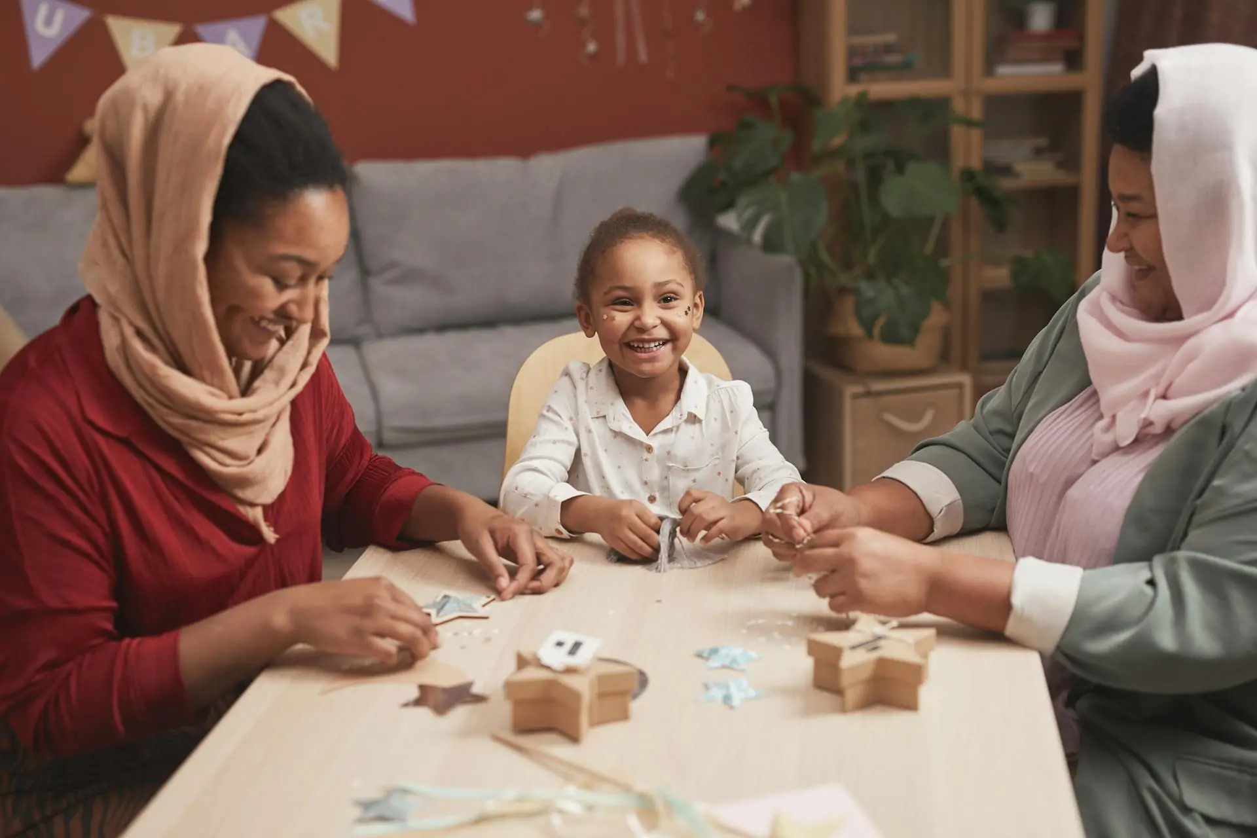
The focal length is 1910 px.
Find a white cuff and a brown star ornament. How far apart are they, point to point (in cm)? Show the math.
White cuff: pixel (1042, 603), depth ≈ 164.6 cm
Brown star ornament: pixel (445, 698), depth ≈ 160.1 cm
Gap across the image ≈ 51.6 cm
Depth gap = 164.6 - 160.1 = 4.5 cm
Total distance = sqrt(gap across the image^2 + depth gap^2) = sqrt(51.6^2 + 4.5^2) = 51.8 cm
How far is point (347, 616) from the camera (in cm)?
164.2
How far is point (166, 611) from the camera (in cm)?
174.7
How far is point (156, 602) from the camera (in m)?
1.735
